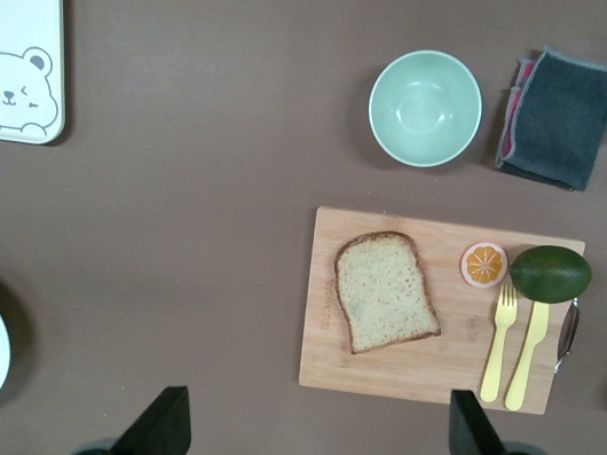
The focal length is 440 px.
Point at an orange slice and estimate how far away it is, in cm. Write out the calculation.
Location: (483, 263)
Endpoints: (460, 264), (506, 264)
Size in the image = 506 − 460 = 46 px
True size ≈ 5.6 cm
Distance from the camera = focal length × true size ÷ size in the image = 440 × 5.6 ÷ 46 = 53.6 cm
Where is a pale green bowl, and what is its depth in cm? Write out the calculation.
Location: (425, 106)
Endpoints: (425, 51), (425, 166)
Size in the image = 166 − 51 = 115 px
True size ≈ 12.4 cm
Distance from the camera = focal length × true size ÷ size in the image = 440 × 12.4 ÷ 115 = 47.4 cm
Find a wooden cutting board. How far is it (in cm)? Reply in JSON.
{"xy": [420, 369], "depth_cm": 58.2}
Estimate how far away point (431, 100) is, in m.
0.513
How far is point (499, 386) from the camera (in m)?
0.581
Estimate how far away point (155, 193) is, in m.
0.556
